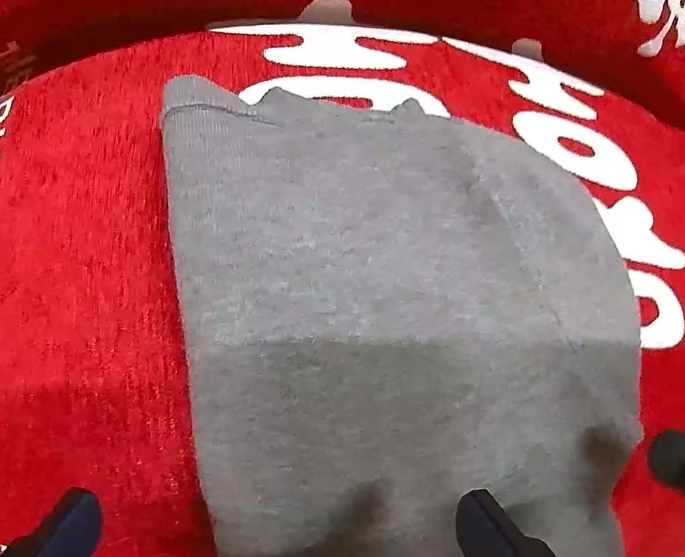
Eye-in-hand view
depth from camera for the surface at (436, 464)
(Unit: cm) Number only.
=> 16.4
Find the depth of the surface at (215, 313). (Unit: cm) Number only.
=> 16.9
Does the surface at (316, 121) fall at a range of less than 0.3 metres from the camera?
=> yes
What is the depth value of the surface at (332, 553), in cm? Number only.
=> 15.1
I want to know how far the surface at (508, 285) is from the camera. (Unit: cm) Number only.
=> 19.5
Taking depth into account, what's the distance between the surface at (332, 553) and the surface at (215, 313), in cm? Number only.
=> 11.2
